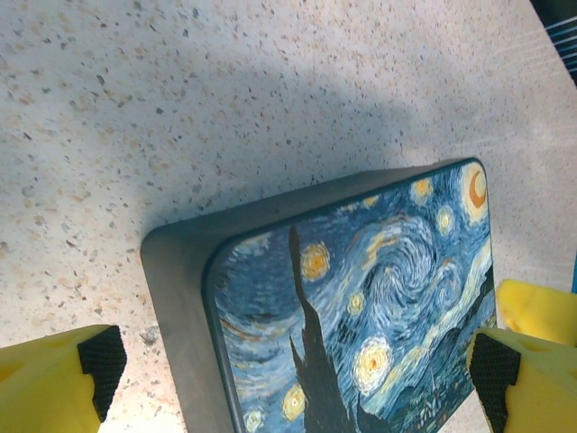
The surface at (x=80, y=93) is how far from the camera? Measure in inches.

5.5 in

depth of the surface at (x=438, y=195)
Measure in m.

0.164 m

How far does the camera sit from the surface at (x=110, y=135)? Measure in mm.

146 mm

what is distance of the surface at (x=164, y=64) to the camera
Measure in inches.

6.3 in

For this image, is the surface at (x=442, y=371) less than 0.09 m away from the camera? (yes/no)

no

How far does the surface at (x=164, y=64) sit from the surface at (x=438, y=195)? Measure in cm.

14.0 cm

